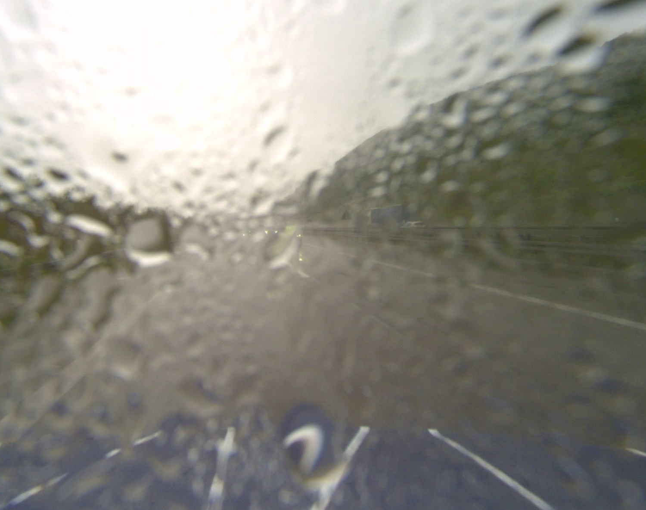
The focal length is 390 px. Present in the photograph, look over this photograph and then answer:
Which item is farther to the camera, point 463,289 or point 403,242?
point 403,242

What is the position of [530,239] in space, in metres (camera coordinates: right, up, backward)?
(8.32, 0.73, -19.19)

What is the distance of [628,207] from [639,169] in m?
9.51

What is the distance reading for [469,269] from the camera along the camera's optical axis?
65.8ft

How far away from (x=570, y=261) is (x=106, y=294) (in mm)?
14447

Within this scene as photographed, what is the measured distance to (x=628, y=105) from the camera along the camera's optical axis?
7323cm

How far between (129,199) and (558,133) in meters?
84.0

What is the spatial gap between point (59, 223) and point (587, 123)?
267 feet

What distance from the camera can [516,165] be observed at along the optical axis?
8474 centimetres

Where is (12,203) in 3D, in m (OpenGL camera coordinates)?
(-18.21, 2.92, -19.27)

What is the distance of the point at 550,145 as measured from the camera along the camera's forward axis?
83776 millimetres

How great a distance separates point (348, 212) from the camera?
137 ft

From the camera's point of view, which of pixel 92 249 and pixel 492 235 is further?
pixel 92 249

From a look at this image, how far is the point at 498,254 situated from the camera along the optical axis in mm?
17928

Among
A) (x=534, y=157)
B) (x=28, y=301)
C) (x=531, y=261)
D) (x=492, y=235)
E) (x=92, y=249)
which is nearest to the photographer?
(x=28, y=301)

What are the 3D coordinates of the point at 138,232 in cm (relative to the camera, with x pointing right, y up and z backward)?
(-1882, 221, -3638)

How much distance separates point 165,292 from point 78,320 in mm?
3286

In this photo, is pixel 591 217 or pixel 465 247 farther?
pixel 591 217

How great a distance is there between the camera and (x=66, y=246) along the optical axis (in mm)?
19521

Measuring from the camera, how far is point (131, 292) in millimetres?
9866

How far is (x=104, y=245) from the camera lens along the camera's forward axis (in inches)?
964

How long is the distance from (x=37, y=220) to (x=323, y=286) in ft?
66.1

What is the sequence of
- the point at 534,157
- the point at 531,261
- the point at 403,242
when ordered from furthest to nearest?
the point at 534,157
the point at 403,242
the point at 531,261
